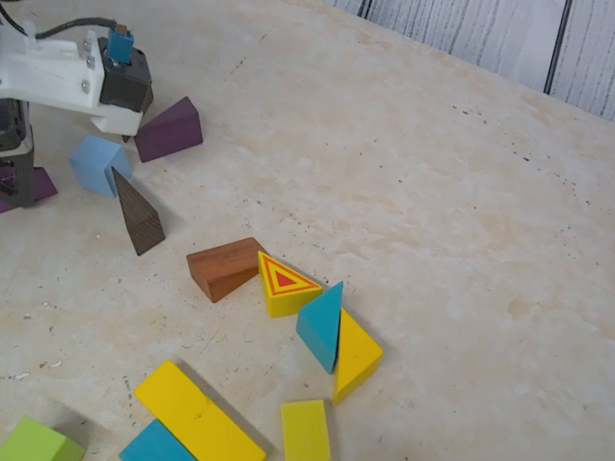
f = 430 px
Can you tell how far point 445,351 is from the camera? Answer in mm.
303mm
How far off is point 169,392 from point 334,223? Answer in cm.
18.2cm
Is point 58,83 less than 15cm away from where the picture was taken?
no
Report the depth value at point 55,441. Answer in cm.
22.5cm
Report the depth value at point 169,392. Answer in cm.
26.0cm
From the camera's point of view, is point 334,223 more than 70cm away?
no
